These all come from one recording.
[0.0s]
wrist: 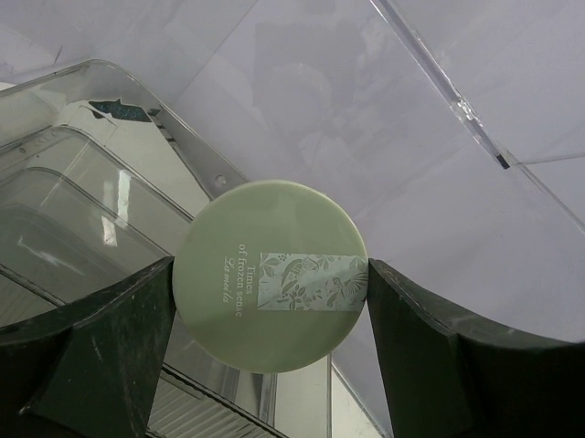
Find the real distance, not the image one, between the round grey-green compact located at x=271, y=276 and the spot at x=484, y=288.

0.48 m

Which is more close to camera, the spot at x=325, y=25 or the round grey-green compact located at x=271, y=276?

the round grey-green compact located at x=271, y=276

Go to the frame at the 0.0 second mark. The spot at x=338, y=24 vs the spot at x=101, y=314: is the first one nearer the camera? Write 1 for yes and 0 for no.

0

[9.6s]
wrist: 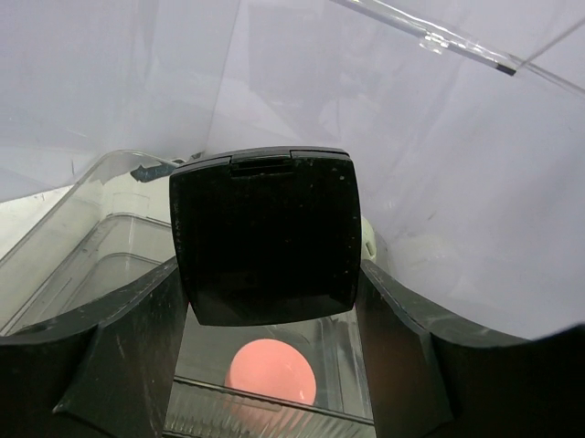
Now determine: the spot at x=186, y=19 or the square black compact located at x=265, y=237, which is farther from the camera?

the spot at x=186, y=19

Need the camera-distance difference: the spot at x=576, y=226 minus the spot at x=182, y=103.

-0.15 m

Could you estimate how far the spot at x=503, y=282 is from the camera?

0.51 m

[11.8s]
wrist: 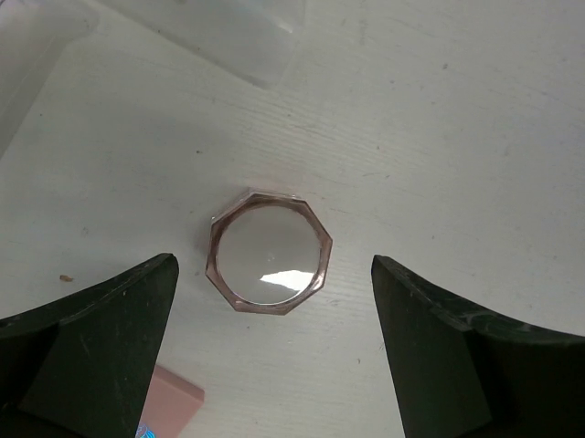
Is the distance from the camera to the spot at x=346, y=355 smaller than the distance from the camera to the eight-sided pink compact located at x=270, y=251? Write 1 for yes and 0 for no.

0

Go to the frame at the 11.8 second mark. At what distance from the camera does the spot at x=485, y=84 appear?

0.22 m

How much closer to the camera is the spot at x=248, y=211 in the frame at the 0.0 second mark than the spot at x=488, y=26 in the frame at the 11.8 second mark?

0.08 m

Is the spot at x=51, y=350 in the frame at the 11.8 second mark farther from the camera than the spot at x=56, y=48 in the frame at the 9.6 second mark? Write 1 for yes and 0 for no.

0

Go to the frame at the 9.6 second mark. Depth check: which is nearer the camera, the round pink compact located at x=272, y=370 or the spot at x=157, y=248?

the round pink compact located at x=272, y=370

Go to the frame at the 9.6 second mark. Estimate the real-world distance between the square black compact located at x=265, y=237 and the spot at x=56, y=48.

0.40 m

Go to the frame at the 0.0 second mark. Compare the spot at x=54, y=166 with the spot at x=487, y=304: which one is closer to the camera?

the spot at x=54, y=166

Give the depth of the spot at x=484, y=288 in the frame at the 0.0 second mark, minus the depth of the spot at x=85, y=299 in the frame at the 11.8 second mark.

0.41 m

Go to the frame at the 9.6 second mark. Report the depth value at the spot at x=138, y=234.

0.45 m

